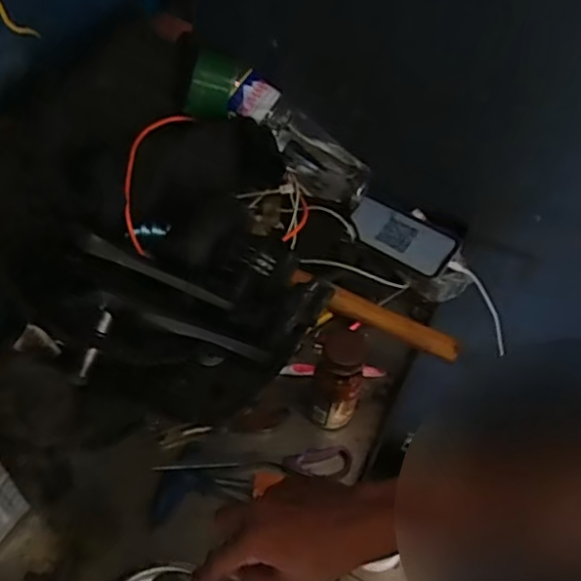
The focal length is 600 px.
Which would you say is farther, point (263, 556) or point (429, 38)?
point (429, 38)

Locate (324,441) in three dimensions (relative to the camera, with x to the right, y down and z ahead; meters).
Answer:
(0.036, 0.163, 0.656)

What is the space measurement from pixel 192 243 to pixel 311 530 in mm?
320

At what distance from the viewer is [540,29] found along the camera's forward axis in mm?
613

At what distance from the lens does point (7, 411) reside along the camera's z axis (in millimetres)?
586

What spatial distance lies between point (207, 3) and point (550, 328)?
23.82 inches

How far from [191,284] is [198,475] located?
19.6cm

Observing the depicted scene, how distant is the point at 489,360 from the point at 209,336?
462mm

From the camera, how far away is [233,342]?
23.52 inches

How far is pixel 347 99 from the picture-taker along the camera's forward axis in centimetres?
83.0

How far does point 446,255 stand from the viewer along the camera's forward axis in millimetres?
775

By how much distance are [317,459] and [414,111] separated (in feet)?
1.415

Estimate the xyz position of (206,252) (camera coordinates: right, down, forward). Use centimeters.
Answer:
(-9.3, -4.2, 65.7)

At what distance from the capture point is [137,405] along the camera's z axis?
2.124 ft

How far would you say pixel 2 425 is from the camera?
588 millimetres

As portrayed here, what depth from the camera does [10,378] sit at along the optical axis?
59.5 cm

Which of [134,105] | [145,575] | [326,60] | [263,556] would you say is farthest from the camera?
[326,60]

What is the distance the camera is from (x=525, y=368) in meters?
0.872

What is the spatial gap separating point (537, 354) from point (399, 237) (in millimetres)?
256

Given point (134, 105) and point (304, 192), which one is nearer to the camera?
point (134, 105)

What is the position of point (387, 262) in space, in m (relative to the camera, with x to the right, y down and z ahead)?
(0.121, -0.036, 0.787)

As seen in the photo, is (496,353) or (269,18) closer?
(269,18)

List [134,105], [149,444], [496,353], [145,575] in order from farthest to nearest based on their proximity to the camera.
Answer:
[496,353]
[134,105]
[149,444]
[145,575]
